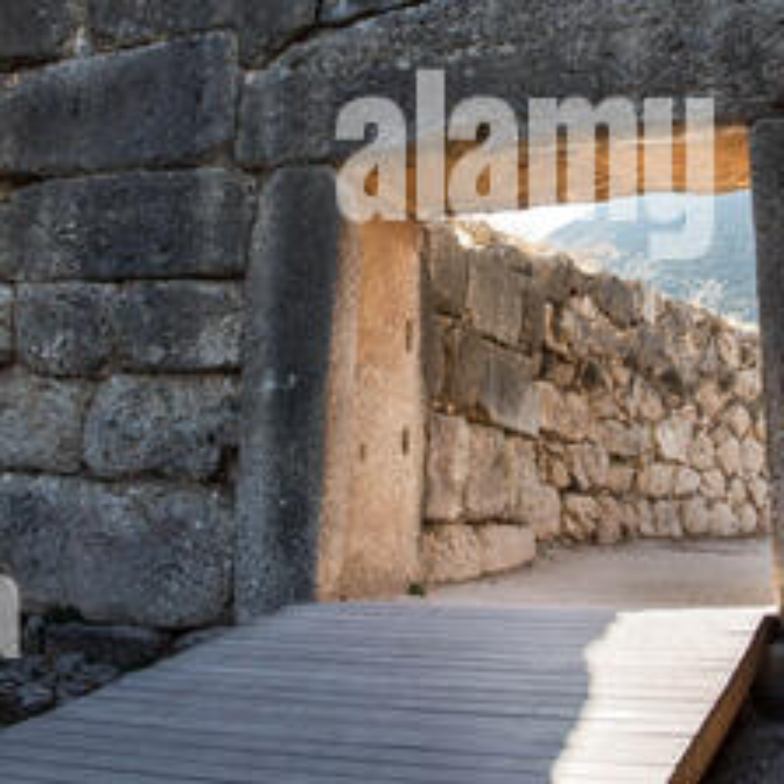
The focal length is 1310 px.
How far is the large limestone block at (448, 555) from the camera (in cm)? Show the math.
Edges: (451, 523), (451, 585)
Actual size ≈ 25.1 cm
Apparent size = 585 − 523 = 62 px
Depth = focal length × actual size ÷ apparent size = 1310 × 25.1 ÷ 62 = 530.3 cm
